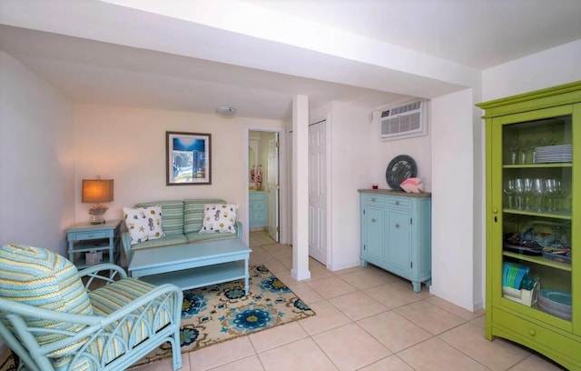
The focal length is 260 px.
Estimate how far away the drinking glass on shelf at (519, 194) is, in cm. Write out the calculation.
Edges: (519, 178), (519, 209)
Physical size ≈ 23.0 cm
Apparent size = 209 − 178 = 31 px
Distance from the camera = focal length × physical size ÷ apparent size = 260 × 23.0 ÷ 31 = 192.9 cm
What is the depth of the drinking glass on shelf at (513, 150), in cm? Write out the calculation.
Edges: (511, 139), (513, 164)
Physical size ≈ 18.1 cm
Apparent size = √((513 − 511)² + (164 − 139)²) = 25 px
Distance from the camera = focal length × physical size ÷ apparent size = 260 × 18.1 ÷ 25 = 188.2 cm
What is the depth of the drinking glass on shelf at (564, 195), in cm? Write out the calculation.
Edges: (565, 182), (564, 211)
Physical size ≈ 19.4 cm
Apparent size = √((565 − 564)² + (211 − 182)²) = 29 px
Distance from the camera = focal length × physical size ÷ apparent size = 260 × 19.4 ÷ 29 = 173.9 cm
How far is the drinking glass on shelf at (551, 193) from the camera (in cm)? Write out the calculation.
Edges: (552, 178), (551, 211)
Physical size ≈ 22.4 cm
Apparent size = √((552 − 551)² + (211 − 178)²) = 33 px
Distance from the camera = focal length × physical size ÷ apparent size = 260 × 22.4 ÷ 33 = 176.5 cm
